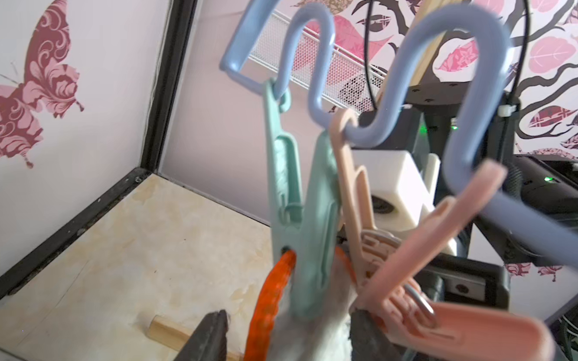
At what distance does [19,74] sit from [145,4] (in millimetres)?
223

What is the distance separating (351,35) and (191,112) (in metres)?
0.360

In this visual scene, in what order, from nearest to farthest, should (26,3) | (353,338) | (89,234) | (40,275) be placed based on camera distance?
1. (353,338)
2. (26,3)
3. (40,275)
4. (89,234)

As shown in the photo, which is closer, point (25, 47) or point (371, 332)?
point (371, 332)

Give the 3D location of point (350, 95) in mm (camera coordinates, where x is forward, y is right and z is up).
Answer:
(563, 120, 156)

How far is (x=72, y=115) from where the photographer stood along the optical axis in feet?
1.236

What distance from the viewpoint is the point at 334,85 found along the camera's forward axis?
557 millimetres

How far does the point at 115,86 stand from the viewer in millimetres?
445

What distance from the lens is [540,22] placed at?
0.472 m

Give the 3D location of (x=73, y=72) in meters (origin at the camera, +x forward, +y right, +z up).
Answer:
(0.349, -0.269, 0.127)

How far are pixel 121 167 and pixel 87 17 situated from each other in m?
0.289

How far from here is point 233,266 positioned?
509 mm

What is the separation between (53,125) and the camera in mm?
352

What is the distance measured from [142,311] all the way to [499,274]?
0.394 meters

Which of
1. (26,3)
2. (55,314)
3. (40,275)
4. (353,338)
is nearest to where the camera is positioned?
(353,338)

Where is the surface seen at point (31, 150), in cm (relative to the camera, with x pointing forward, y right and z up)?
(33.7, -30.6, 3.4)

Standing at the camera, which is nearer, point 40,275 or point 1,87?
point 1,87

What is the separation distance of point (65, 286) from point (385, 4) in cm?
61.8

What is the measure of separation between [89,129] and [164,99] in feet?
0.613

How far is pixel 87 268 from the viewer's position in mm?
398

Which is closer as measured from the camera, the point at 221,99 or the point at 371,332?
the point at 371,332

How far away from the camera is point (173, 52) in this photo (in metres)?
0.545

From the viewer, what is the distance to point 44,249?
40.6 centimetres
